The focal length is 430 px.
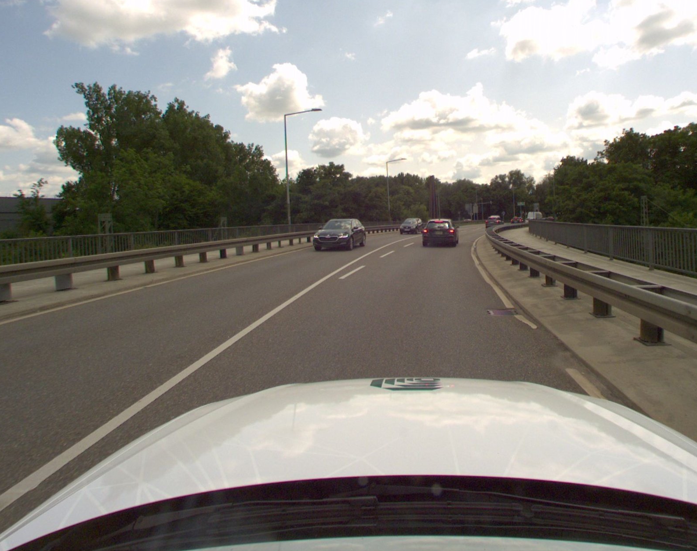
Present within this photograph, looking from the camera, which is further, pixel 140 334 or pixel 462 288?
pixel 462 288

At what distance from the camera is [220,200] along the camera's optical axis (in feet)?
194

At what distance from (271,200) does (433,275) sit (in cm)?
5391

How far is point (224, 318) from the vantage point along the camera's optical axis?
7037mm

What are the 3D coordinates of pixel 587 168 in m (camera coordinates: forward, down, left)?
(65.33, -17.37, -40.00)

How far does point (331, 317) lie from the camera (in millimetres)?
6815

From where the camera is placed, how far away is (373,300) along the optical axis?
322 inches

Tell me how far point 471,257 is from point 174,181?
4797cm

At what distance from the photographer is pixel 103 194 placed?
49.8 m

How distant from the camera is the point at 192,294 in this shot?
9193 mm

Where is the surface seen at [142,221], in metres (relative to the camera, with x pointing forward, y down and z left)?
(52.61, -6.43, 23.67)

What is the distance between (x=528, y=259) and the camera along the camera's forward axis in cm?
885

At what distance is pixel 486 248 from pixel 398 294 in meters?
11.5

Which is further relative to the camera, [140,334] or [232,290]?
[232,290]

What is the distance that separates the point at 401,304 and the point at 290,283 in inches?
148

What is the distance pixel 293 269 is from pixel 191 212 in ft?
171

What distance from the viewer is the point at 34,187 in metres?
76.5

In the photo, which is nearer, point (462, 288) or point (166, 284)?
point (462, 288)

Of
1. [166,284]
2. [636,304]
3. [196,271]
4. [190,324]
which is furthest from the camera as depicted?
[196,271]

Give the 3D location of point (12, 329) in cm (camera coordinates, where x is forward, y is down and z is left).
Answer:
(677, 69, 465)

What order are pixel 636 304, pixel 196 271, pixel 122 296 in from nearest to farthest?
pixel 636 304 → pixel 122 296 → pixel 196 271

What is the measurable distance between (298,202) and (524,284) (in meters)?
51.1

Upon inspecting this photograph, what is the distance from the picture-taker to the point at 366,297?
8.42 meters
